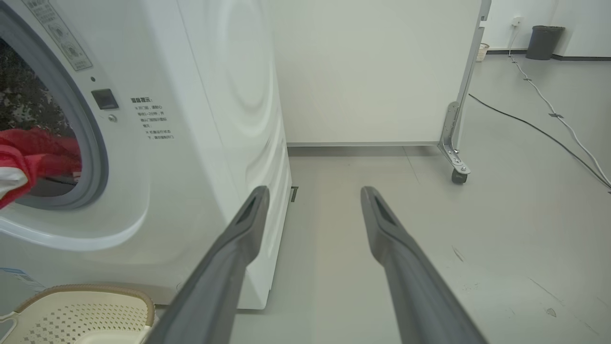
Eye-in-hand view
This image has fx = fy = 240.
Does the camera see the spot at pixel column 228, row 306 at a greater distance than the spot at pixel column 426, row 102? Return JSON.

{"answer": false}

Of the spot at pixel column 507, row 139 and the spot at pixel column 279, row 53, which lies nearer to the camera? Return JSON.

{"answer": "spot at pixel column 279, row 53"}

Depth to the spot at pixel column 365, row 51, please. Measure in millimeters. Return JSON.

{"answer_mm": 746}

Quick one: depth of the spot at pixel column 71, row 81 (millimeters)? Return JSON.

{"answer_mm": 244}

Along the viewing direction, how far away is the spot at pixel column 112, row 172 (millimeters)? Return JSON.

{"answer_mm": 318}

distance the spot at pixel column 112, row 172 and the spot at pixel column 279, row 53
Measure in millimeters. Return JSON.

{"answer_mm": 648}

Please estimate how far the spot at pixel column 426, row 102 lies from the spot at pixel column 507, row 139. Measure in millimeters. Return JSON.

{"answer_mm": 564}

